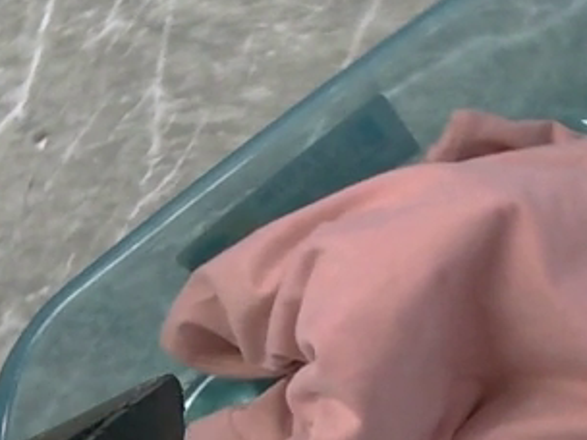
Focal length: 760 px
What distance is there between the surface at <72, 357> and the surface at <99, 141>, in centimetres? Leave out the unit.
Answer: 19.0
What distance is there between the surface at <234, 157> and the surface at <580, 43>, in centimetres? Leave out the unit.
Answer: 19.7
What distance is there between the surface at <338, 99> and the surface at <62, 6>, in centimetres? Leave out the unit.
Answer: 32.6
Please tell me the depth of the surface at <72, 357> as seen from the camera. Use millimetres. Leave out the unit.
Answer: 375
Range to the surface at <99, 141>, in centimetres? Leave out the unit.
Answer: 52.5
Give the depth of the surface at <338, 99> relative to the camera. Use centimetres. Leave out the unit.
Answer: 34.7
